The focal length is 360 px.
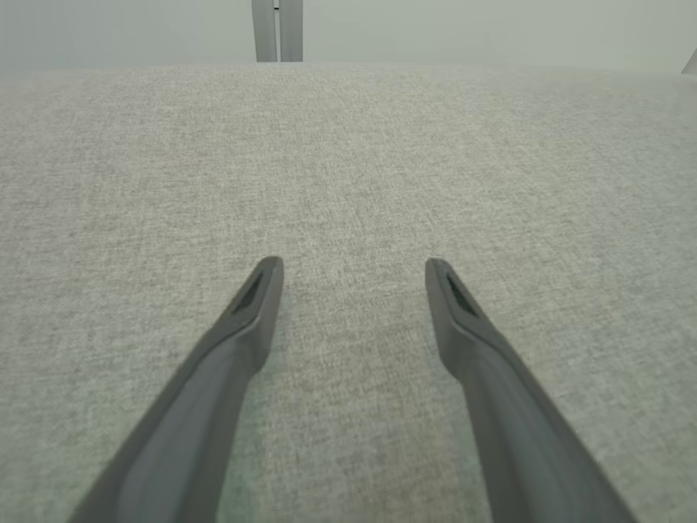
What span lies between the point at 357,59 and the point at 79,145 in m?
0.555

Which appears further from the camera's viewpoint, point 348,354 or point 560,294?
point 560,294

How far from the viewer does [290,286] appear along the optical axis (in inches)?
4.43

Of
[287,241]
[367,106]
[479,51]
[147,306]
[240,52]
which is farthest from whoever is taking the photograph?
[479,51]

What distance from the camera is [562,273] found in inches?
5.00

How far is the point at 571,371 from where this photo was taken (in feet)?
0.338

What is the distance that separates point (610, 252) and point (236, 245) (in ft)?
0.463

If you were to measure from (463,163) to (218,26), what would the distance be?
52.6 cm

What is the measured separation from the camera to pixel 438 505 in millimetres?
80

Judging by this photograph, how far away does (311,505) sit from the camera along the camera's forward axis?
0.077 m

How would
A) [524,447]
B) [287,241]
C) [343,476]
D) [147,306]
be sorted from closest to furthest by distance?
[524,447] < [343,476] < [147,306] < [287,241]

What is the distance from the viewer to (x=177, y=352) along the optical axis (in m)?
0.095

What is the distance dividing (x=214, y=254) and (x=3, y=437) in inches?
2.72

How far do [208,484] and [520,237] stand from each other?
0.420ft

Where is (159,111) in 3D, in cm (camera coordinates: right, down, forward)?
(-10.1, -8.0, 18.3)

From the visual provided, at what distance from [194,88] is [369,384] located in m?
0.204

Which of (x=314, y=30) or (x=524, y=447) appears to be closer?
(x=524, y=447)

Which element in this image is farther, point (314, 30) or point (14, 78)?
point (314, 30)

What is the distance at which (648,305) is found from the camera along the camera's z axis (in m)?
0.121

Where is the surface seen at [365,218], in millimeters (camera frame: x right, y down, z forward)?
(7, -17, 137)

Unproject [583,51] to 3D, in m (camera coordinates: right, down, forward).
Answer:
(0.492, -0.441, 0.718)

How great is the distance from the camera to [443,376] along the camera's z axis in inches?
3.88

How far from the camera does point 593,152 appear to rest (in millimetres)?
190
